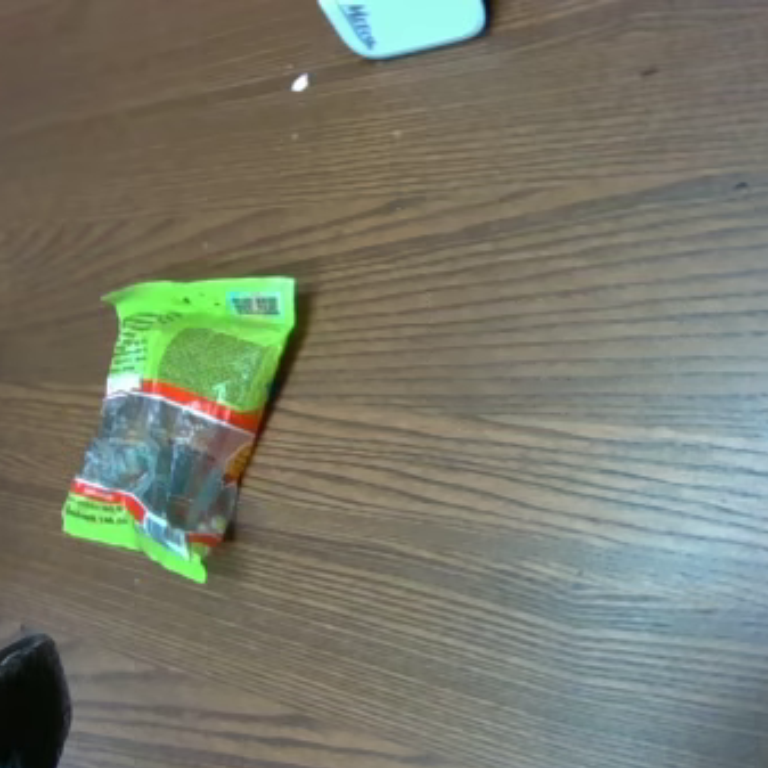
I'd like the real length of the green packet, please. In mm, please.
167
